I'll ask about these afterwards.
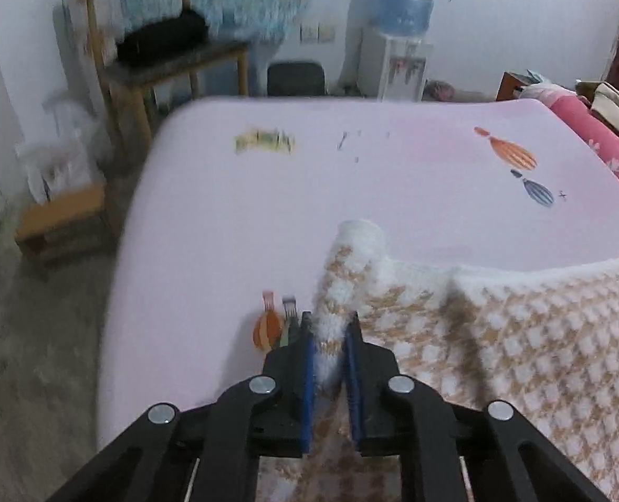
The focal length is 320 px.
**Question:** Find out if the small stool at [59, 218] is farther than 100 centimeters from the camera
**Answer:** No

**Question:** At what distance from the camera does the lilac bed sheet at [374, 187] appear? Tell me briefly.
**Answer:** Estimated at 27 centimeters.

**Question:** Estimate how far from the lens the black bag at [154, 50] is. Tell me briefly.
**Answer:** Somewhere near 69 centimeters.

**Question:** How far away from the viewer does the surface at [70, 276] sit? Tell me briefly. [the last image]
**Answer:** 73 centimeters, roughly.

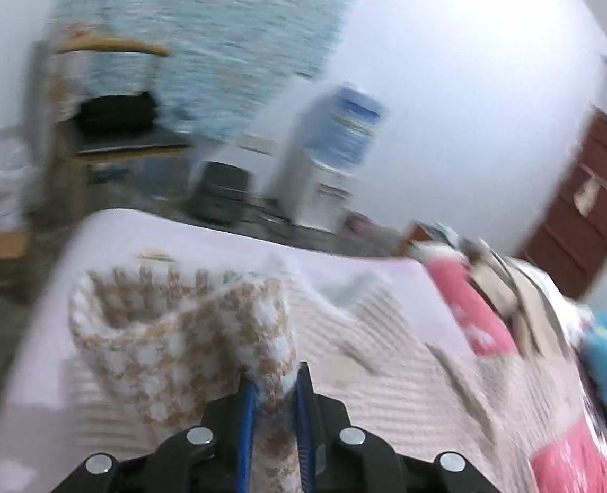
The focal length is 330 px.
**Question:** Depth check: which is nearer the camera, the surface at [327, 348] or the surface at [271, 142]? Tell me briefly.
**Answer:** Going with the surface at [327, 348].

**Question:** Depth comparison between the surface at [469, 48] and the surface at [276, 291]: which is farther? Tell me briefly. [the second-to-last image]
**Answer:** The surface at [469, 48], it's more distant.

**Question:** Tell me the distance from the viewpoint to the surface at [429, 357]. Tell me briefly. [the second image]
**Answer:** It's 37 centimeters away.

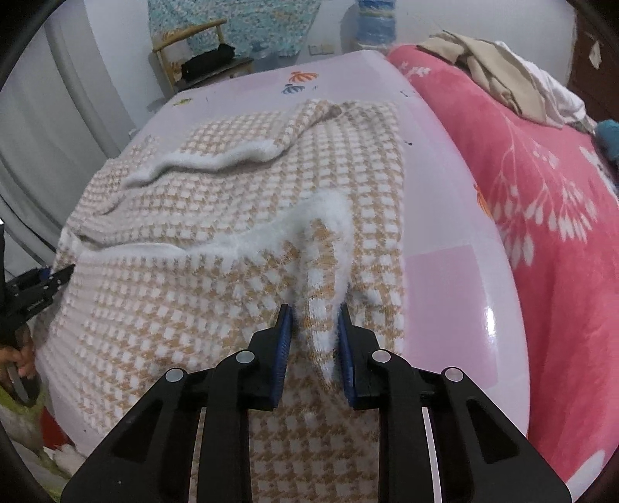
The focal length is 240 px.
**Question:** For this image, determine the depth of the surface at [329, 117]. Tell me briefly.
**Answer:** Close to 21 centimeters.

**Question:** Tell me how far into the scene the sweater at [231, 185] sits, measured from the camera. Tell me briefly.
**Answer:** About 18 centimeters from the camera.

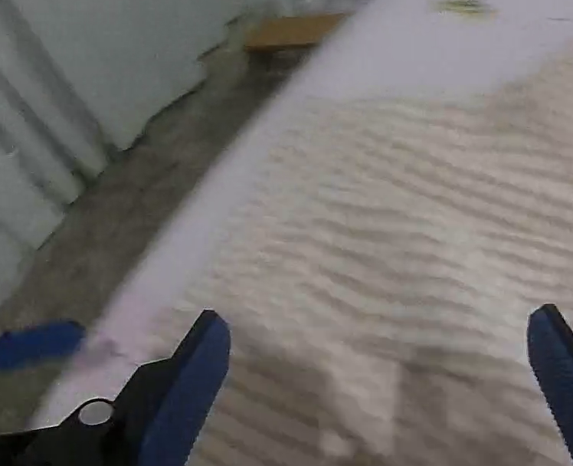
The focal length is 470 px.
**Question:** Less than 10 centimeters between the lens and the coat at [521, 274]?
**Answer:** No

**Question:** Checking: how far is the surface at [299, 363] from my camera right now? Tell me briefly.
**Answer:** Depth: 20 centimeters.

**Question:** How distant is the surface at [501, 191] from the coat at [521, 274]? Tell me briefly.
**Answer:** They're about 5 centimeters apart.

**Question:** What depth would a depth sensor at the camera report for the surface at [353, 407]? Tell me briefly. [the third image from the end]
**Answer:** The surface at [353, 407] sits about 28 centimeters away.

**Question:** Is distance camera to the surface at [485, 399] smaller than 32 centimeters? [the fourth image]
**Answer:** Yes

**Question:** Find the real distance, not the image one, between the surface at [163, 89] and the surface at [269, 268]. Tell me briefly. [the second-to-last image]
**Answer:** Looks like 198 centimeters.

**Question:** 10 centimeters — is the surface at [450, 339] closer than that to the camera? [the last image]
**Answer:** No

